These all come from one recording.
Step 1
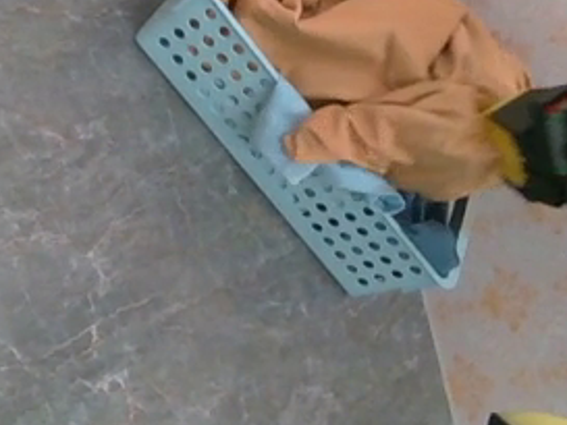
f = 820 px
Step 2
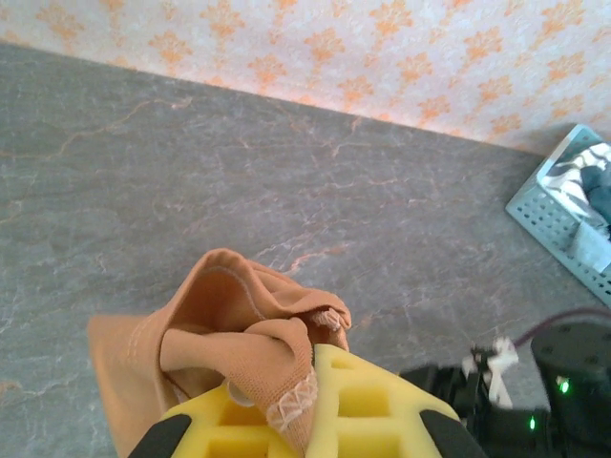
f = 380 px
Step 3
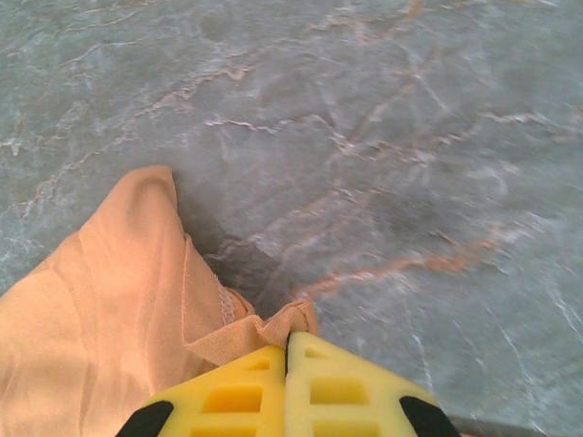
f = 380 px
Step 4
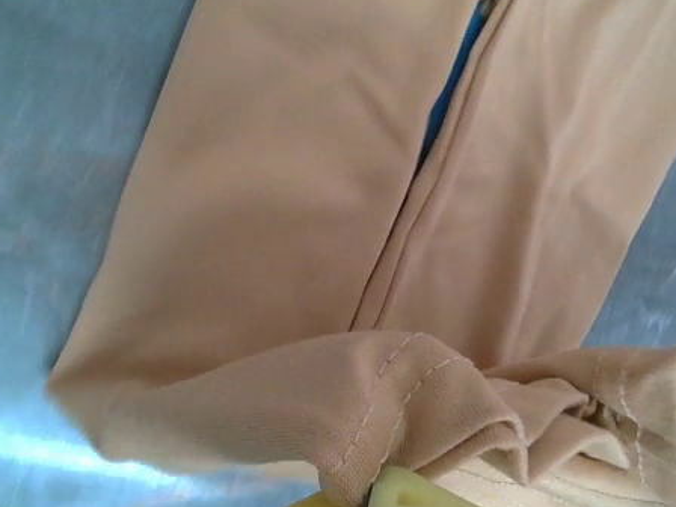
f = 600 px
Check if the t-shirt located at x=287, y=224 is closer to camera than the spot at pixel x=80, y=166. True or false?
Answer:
False.
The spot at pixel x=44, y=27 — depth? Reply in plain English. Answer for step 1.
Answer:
The spot at pixel x=44, y=27 lies at roughly 499 millimeters from the camera.
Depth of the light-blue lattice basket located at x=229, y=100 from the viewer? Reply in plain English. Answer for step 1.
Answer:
The distance between the lens and the light-blue lattice basket located at x=229, y=100 is 558 millimeters.
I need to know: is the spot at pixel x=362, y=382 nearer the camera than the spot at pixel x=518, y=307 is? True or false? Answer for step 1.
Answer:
True.
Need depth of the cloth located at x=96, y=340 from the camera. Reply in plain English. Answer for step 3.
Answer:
The cloth located at x=96, y=340 appears at a camera distance of 163 millimeters.
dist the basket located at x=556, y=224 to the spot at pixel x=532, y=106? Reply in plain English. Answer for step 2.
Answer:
Measured in 3D, the distance from the basket located at x=556, y=224 to the spot at pixel x=532, y=106 is 208 millimeters.
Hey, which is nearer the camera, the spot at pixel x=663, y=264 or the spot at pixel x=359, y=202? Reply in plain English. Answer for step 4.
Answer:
Of the spot at pixel x=663, y=264 and the spot at pixel x=359, y=202, nearest the camera position is the spot at pixel x=359, y=202.
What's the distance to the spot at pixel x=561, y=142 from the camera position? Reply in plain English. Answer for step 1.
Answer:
The camera depth at the spot at pixel x=561, y=142 is 473 millimeters.
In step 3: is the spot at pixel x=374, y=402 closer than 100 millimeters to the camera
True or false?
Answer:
True.
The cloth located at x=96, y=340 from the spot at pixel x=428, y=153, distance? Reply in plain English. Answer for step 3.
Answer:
Measured point to point, the cloth located at x=96, y=340 and the spot at pixel x=428, y=153 are 157 millimeters apart.
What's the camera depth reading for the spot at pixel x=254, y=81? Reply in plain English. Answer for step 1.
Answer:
The spot at pixel x=254, y=81 is at a depth of 537 millimeters.
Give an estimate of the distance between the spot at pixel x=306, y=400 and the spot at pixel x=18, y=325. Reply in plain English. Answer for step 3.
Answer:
The Euclidean distance from the spot at pixel x=306, y=400 to the spot at pixel x=18, y=325 measures 177 millimeters.
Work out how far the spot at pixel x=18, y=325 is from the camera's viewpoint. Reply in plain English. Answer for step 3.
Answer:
The spot at pixel x=18, y=325 has a depth from the camera of 176 millimeters.
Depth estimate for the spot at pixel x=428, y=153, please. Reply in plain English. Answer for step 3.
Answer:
Along the camera's viewing axis, the spot at pixel x=428, y=153 is 129 millimeters out.
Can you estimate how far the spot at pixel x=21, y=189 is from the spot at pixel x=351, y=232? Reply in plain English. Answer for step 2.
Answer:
The segment joining the spot at pixel x=351, y=232 and the spot at pixel x=21, y=189 has a length of 407 millimeters.
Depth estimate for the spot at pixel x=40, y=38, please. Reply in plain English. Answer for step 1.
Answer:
The photo places the spot at pixel x=40, y=38 at a depth of 494 millimeters.
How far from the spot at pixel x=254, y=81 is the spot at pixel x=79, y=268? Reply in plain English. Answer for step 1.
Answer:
As the crow flies, the spot at pixel x=79, y=268 to the spot at pixel x=254, y=81 is 169 millimeters.
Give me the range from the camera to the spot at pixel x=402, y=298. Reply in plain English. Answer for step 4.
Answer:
The camera sees the spot at pixel x=402, y=298 at a depth of 227 millimeters.
